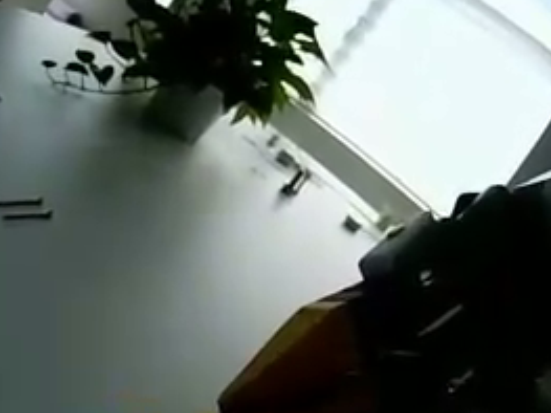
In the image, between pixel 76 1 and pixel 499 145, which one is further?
pixel 76 1

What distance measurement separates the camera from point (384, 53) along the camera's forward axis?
2486mm

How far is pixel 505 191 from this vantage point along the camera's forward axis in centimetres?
15.3

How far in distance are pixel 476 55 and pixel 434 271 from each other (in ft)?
8.536

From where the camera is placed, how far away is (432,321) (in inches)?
5.41

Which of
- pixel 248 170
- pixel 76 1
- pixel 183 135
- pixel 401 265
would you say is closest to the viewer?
pixel 401 265

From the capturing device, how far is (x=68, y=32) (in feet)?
3.577

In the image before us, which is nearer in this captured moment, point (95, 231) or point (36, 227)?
point (36, 227)

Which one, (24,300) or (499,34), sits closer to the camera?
(24,300)

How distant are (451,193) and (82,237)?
2313mm

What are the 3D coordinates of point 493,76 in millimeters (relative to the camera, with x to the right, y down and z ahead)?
(1272, -748, 2273)

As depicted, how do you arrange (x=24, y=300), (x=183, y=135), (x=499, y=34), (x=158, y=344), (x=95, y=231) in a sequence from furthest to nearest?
1. (x=499, y=34)
2. (x=183, y=135)
3. (x=95, y=231)
4. (x=158, y=344)
5. (x=24, y=300)

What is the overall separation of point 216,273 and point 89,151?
0.231m

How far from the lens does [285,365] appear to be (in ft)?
0.407

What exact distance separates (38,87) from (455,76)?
2321 millimetres

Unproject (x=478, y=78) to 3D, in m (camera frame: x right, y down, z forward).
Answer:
(1.186, -0.736, 2.306)

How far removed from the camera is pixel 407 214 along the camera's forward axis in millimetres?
2426

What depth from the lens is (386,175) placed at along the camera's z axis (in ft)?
8.107

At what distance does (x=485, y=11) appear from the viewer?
2270mm

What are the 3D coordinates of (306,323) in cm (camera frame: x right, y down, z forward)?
(1.0, 3.4, 12.8)

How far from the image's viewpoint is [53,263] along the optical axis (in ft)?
1.037

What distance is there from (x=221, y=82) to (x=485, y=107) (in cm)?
202.6

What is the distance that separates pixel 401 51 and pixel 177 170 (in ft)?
7.071
